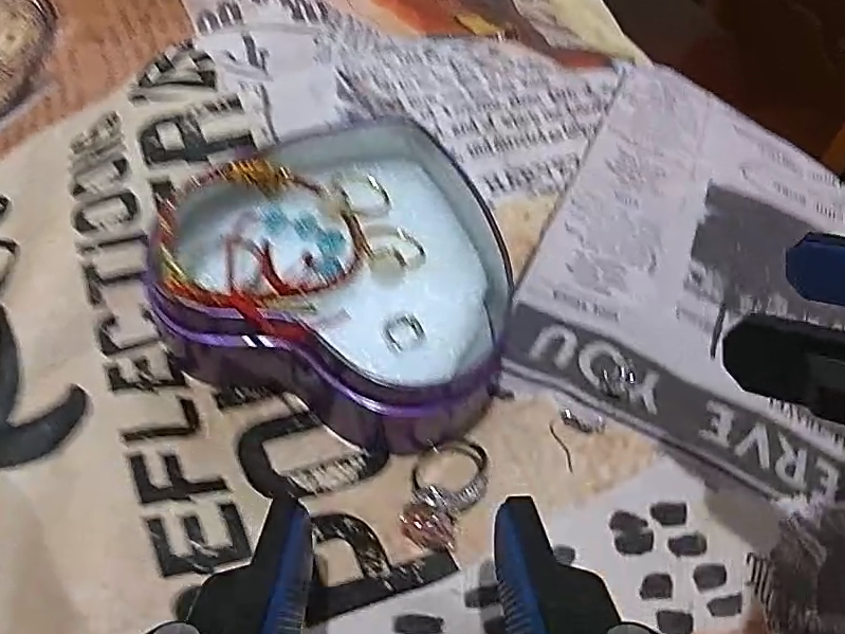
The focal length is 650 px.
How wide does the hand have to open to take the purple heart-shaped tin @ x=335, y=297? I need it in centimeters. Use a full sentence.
The breadth of the purple heart-shaped tin @ x=335, y=297 is about 9.7 cm.
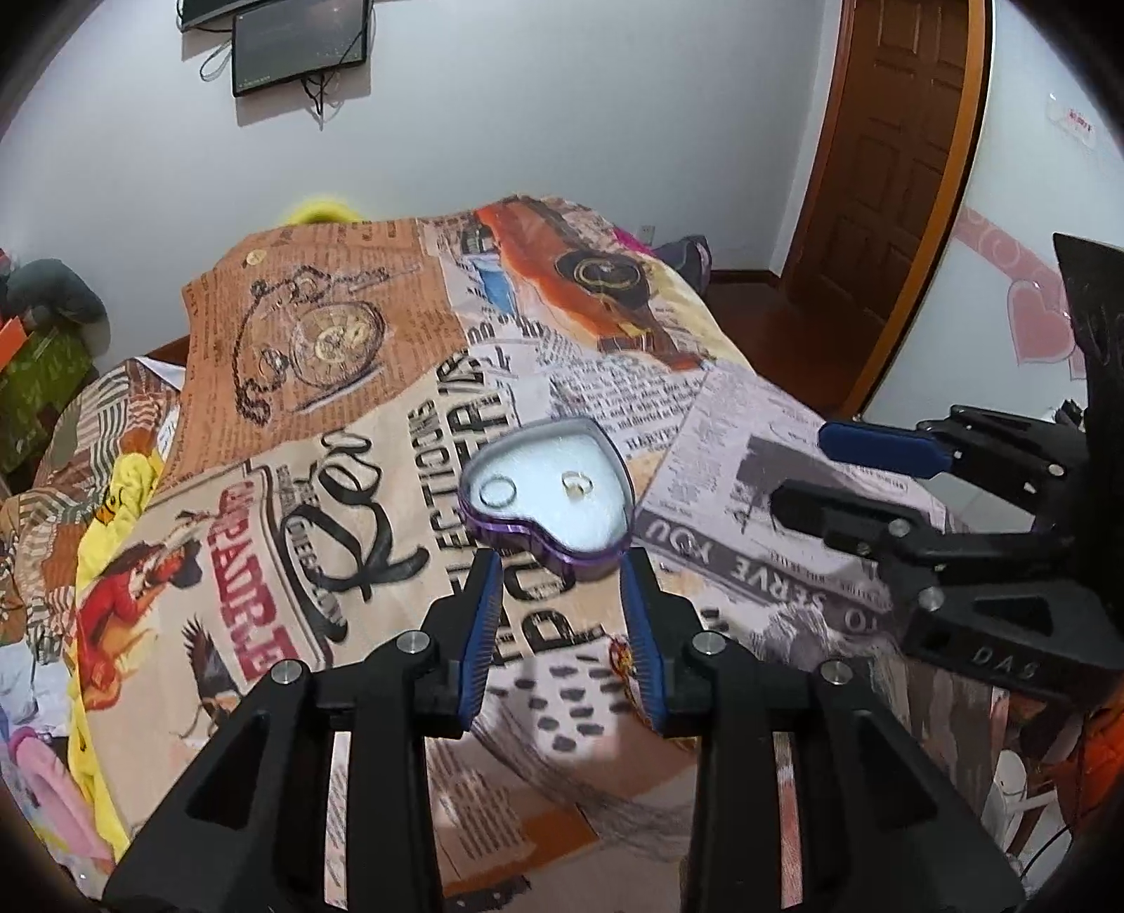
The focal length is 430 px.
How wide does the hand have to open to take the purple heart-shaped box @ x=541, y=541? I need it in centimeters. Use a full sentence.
The breadth of the purple heart-shaped box @ x=541, y=541 is about 10.0 cm.
